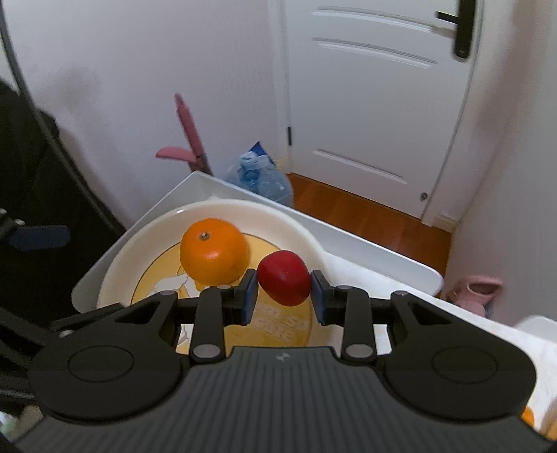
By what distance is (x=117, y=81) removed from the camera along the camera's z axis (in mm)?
510

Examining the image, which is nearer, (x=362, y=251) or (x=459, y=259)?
(x=362, y=251)

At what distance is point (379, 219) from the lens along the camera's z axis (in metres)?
1.257

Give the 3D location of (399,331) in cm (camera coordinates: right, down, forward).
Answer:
(3.8, 3.8, 7.1)

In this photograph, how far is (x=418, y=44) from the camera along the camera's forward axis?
675mm

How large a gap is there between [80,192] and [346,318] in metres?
0.535

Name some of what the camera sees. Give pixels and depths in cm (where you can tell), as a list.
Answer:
- water jug (265, 179)
- red fruit (284, 278): 13.1 cm

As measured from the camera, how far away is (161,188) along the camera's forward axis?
0.804m

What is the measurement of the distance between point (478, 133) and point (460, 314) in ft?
3.013

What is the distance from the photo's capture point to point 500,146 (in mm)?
708

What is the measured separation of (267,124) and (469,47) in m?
0.964

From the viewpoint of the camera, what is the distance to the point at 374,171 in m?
1.186

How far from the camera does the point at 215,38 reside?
72.1 centimetres

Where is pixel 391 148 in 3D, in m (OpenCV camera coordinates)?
(0.482, -0.287, 1.050)

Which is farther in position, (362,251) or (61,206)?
(61,206)

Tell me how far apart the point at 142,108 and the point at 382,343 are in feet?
2.505

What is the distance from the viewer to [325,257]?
0.203m

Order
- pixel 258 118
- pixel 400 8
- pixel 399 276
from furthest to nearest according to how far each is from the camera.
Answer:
pixel 258 118
pixel 400 8
pixel 399 276
